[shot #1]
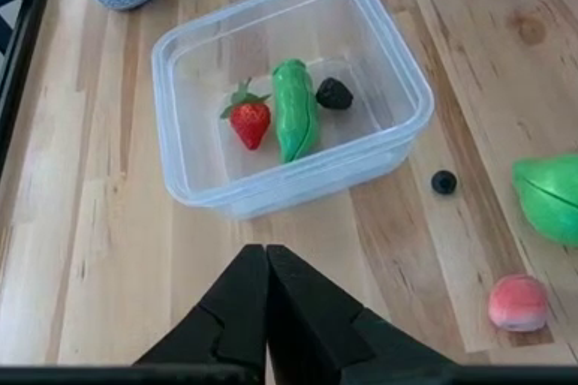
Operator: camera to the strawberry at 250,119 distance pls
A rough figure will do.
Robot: 0.36 meters
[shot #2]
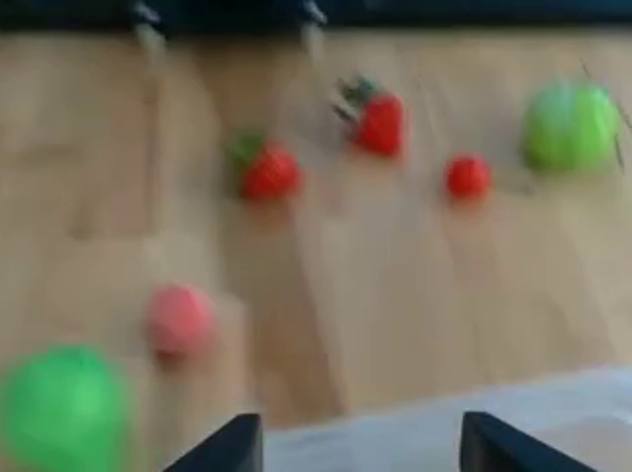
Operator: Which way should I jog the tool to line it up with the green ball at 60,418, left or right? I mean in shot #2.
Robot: left
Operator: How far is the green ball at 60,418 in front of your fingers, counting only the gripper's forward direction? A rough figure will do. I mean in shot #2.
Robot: 0.11 meters
